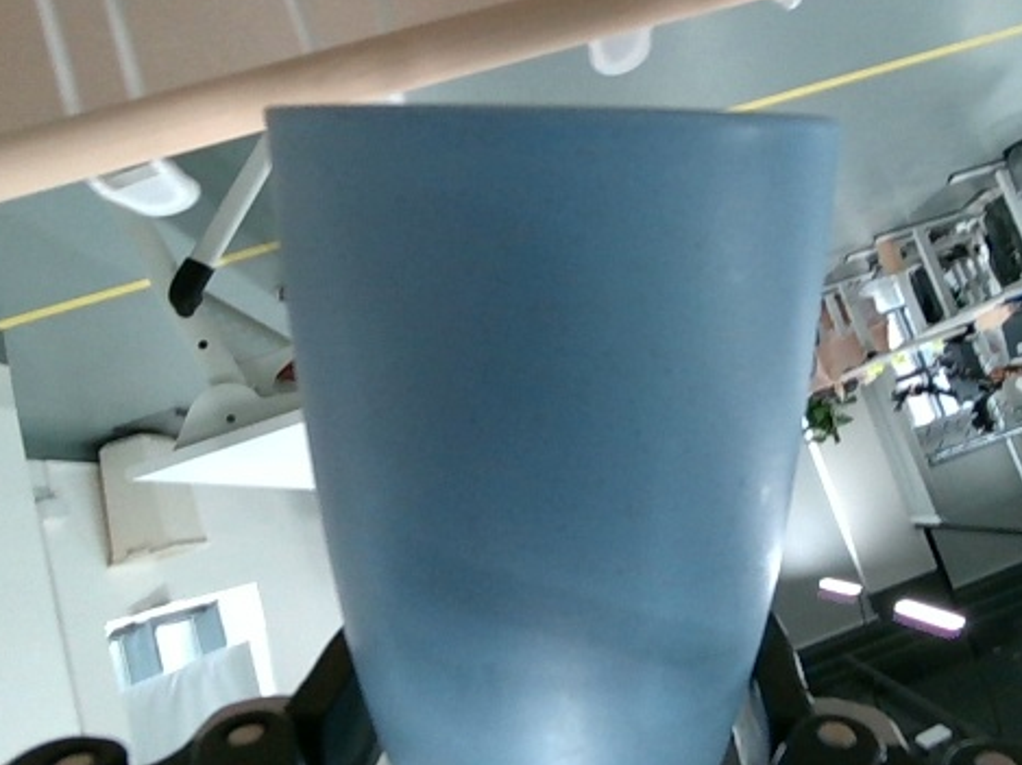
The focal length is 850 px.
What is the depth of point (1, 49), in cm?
37.4
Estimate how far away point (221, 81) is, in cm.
18.9
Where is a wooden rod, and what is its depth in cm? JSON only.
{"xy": [212, 112], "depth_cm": 18.8}
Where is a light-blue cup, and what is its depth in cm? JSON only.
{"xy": [552, 308], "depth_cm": 8.8}
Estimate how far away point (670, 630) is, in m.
0.11
